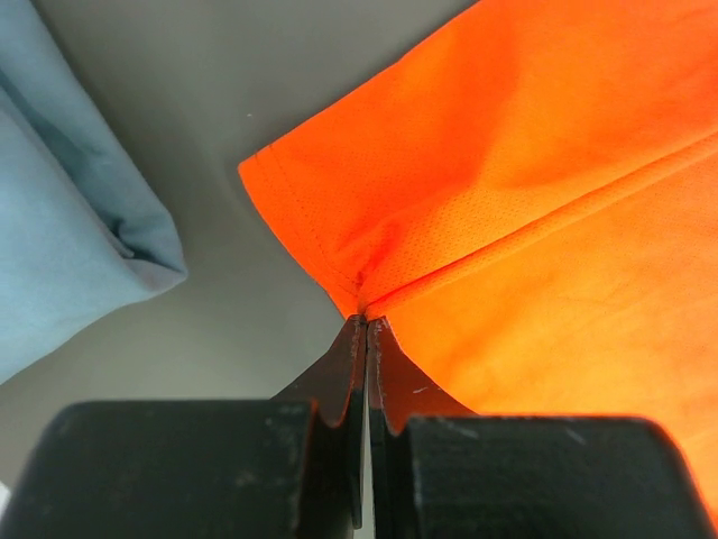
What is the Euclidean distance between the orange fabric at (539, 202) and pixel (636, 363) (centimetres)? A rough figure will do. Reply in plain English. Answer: Straight-line distance, the orange fabric at (539, 202) to pixel (636, 363): 11 centimetres.
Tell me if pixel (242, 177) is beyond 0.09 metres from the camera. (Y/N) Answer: Y
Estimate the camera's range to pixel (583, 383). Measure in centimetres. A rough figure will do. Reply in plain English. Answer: Pixel (583, 383) has a depth from the camera of 22 centimetres.
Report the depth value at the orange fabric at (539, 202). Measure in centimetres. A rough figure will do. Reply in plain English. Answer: The orange fabric at (539, 202) lies at roughly 17 centimetres from the camera.
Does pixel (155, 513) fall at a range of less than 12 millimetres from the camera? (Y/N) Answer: N
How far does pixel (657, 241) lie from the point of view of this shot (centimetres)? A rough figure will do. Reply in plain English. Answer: Pixel (657, 241) sits 19 centimetres from the camera.
